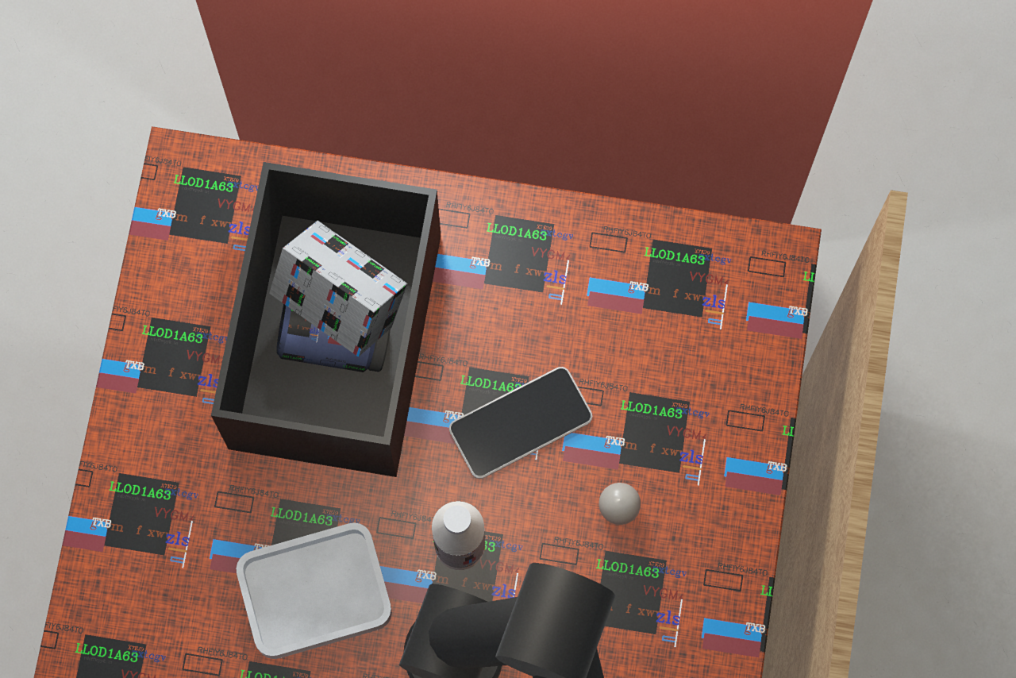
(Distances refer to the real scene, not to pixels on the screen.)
The distance from pixel (x=220, y=93) to pixel (x=99, y=641) is 1.3 metres.
Measured from the camera, pixel (x=254, y=587) is 2.7 metres away.
The picture puts the phone at (x=520, y=422) at a depth of 2.8 metres.
From the lens, pixel (x=257, y=279) is about 2.8 metres away.
The tray at (x=313, y=591) lies at roughly 2.7 metres from the camera.
In this image, the depth of the bottle at (x=459, y=535) is roughly 2.6 metres.
The range from the camera to pixel (x=99, y=641) is 2.7 metres.
